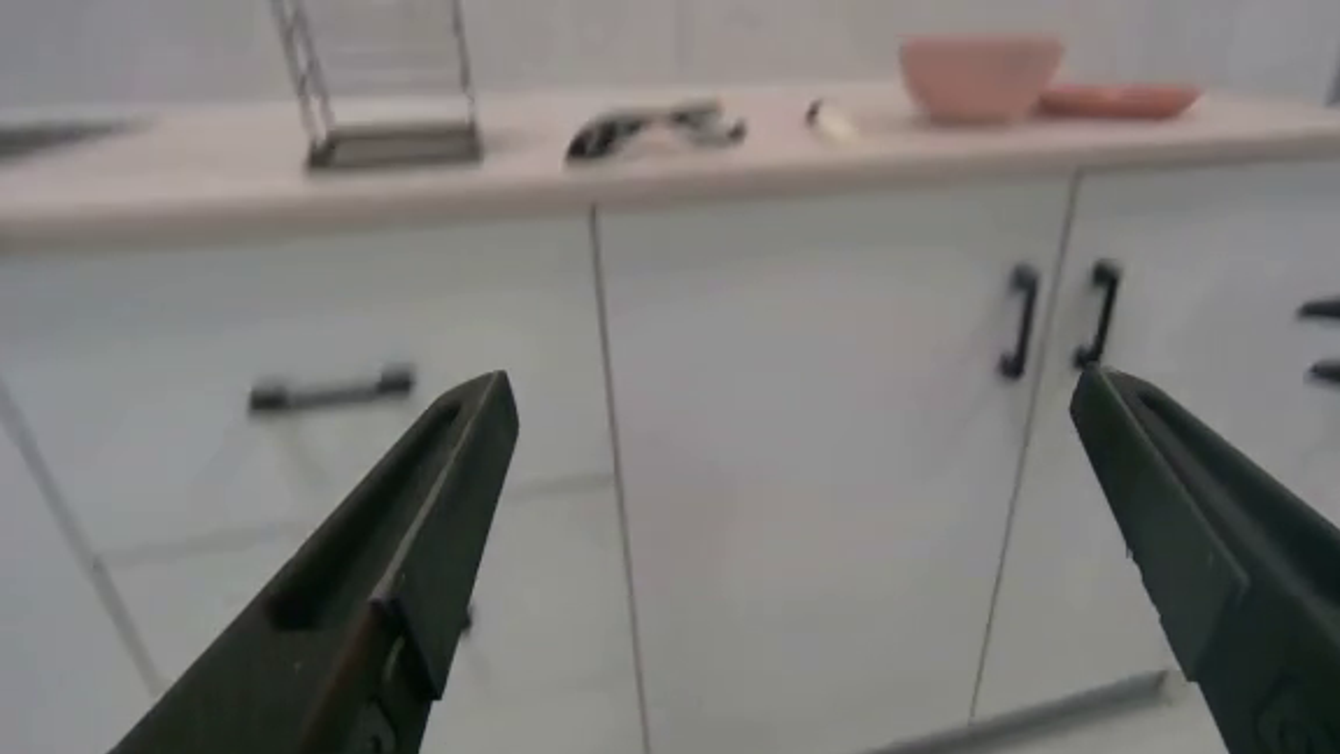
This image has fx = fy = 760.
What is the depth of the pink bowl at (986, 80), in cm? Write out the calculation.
Real span ≈ 13.1 cm
Endpoints: (903, 80), (1050, 80)
Span in the image = 1050 - 903 = 147 px
Depth = focal length * real span / span in the image = 760 * 13.1 / 147 = 67.7 cm
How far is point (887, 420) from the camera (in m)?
0.699
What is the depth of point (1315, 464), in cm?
86.1
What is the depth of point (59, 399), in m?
0.493
